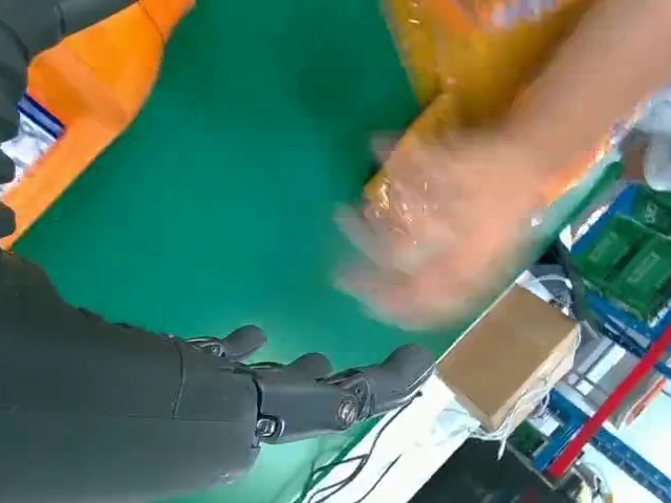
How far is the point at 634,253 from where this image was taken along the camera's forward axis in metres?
2.141

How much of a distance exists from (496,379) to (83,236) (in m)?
0.636

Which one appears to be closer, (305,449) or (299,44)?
(299,44)

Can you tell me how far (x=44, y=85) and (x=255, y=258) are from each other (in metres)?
0.224

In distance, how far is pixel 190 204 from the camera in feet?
1.033

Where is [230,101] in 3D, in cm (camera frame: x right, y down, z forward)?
(-6.8, -9.7, 29.1)

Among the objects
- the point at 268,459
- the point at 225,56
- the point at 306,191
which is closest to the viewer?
the point at 225,56

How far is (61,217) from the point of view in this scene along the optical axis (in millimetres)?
265

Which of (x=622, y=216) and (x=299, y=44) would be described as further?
(x=622, y=216)

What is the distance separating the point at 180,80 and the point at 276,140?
8.4cm

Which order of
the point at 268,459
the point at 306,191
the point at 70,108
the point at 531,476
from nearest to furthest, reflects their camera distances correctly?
1. the point at 70,108
2. the point at 306,191
3. the point at 268,459
4. the point at 531,476

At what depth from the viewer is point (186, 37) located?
253 millimetres

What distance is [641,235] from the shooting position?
216.0cm

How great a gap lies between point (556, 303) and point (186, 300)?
614 mm

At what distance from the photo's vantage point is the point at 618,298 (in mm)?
2115

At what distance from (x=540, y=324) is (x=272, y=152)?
1.889ft

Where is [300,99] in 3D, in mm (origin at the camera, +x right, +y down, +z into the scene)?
(-25, -108, 323)

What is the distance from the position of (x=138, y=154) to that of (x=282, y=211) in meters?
0.128

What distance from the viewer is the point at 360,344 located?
22.70 inches

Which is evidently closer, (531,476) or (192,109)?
(192,109)

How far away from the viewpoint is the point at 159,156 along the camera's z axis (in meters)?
0.282

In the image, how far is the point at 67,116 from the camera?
18.7 cm

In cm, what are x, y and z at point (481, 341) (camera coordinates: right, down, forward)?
(24.0, 14.8, 75.0)
